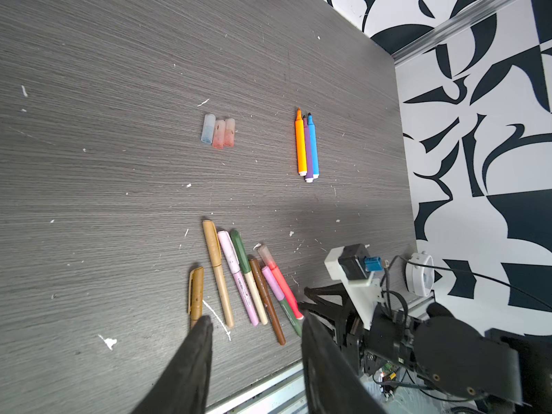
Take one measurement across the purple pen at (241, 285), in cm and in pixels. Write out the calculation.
Actual span ≈ 13.8 cm
Endpoints: (221, 231), (256, 325)
Span in the image = √((256 − 221)² + (325 − 231)²) = 100 px
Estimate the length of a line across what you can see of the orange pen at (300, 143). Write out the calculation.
Actual span ≈ 12.2 cm
Endpoints: (298, 108), (303, 175)
Span in the image = √((303 − 298)² + (175 − 108)²) = 67 px
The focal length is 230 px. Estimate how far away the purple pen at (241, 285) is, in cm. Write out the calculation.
Distance from the camera = focal length × actual span ÷ span in the image = 230 × 13.8 ÷ 100 = 31.7 cm
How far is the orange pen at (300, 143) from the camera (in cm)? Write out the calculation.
Distance from the camera = focal length × actual span ÷ span in the image = 230 × 12.2 ÷ 67 = 41.9 cm
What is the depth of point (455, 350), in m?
0.210
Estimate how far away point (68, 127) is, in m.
0.241
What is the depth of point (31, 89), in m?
0.227
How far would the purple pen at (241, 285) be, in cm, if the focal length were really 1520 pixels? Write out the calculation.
Distance from the camera = focal length × actual span ÷ span in the image = 1520 × 13.8 ÷ 100 = 209.8 cm
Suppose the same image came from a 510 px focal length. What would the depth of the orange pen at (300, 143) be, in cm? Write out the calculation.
Distance from the camera = focal length × actual span ÷ span in the image = 510 × 12.2 ÷ 67 = 92.9 cm
